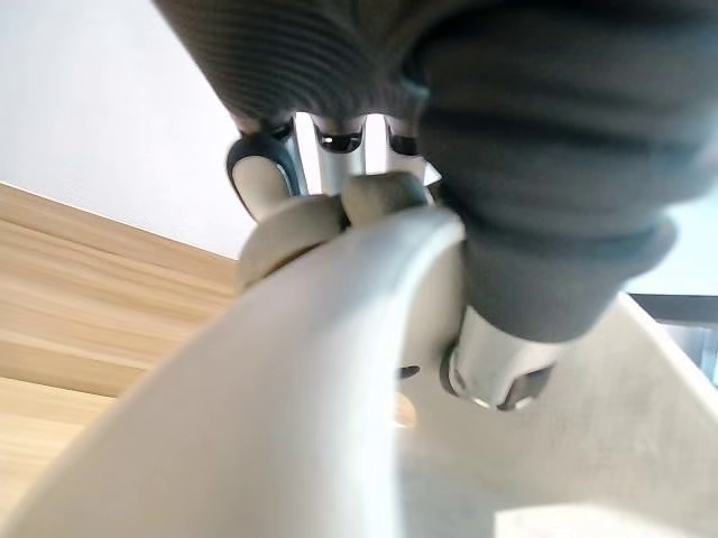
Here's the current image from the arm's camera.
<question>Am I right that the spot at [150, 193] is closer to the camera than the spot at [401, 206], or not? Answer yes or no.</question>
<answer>no</answer>
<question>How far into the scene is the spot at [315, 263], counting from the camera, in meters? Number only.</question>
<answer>0.072</answer>
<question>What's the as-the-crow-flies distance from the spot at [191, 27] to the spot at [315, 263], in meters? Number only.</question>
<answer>0.049</answer>
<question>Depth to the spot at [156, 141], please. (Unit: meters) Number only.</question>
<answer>0.164</answer>
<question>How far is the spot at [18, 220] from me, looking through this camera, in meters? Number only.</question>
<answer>0.107</answer>
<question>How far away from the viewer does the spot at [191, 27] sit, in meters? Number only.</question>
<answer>0.060</answer>
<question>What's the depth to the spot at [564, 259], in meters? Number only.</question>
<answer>0.056</answer>
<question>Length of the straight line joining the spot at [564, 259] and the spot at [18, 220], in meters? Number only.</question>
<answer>0.157</answer>
